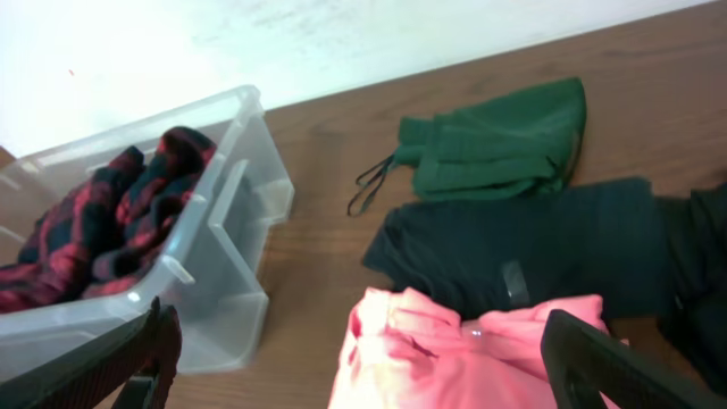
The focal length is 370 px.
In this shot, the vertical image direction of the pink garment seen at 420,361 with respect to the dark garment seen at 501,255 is down.
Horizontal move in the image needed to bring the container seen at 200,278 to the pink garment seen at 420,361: right.
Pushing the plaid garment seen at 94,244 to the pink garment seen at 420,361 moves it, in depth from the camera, closer
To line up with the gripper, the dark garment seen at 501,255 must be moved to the left in this image.
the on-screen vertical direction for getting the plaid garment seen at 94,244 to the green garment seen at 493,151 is up
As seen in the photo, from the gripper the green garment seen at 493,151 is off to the right.
